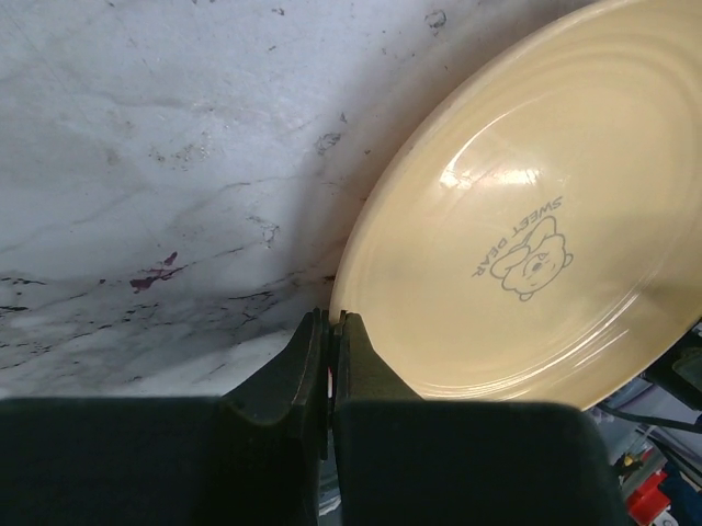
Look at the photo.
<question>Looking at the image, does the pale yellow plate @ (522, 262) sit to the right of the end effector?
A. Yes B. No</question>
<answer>A</answer>
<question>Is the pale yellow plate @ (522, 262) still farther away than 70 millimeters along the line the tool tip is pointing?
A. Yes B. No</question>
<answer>B</answer>
